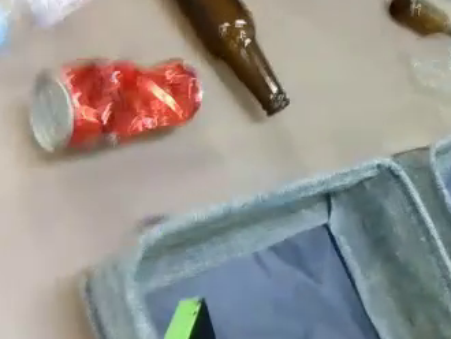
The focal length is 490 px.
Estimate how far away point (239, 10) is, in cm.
45.5
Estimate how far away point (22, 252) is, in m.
0.29
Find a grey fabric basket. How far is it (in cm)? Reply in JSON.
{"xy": [407, 287], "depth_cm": 44.6}
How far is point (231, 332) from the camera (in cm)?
35.7
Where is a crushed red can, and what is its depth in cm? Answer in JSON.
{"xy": [89, 103], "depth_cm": 30.8}
